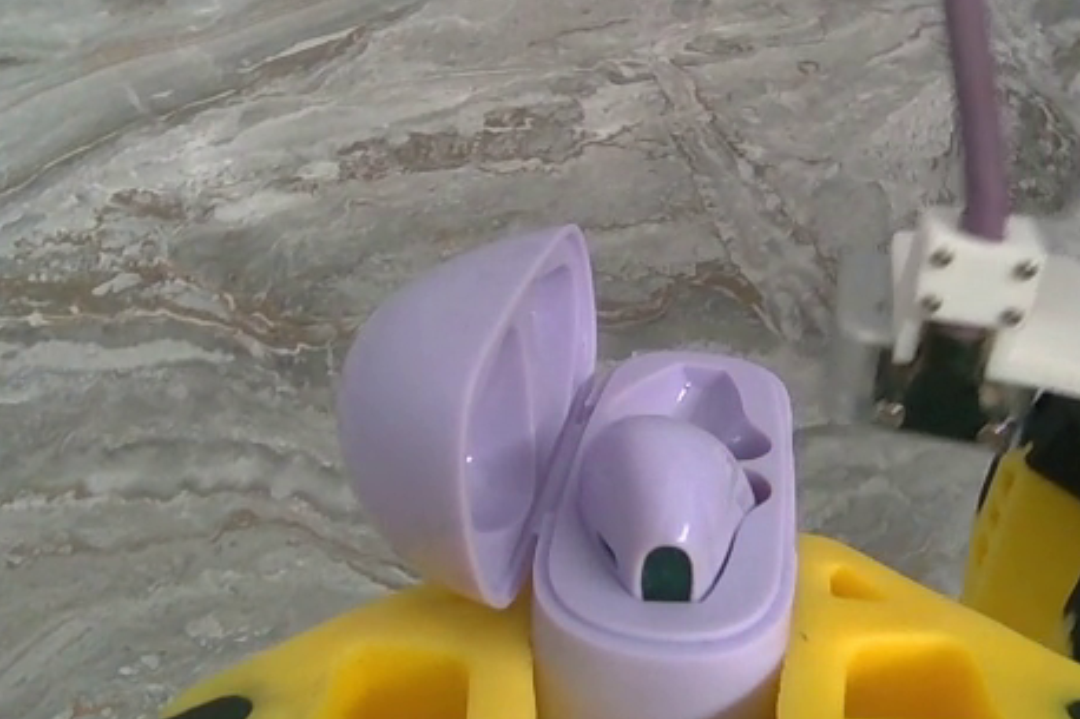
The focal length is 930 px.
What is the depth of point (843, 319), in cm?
17.5
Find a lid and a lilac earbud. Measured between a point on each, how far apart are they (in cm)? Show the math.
Lid: at (470, 366), depth ≈ 6.6 cm
Lilac earbud: at (663, 491), depth ≈ 6.8 cm
Difference in the image plane ≈ 1.7 cm
Depth difference = 6.8 - 6.6 = 0.2 cm
Straight-line distance = √(difference in the image plane² + depth difference²) = √(1.7² + 0.2²) = 1.7 cm
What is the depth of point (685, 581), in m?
0.065
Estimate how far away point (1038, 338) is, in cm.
16.7
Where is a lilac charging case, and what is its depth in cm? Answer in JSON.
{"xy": [659, 713], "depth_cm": 6.4}
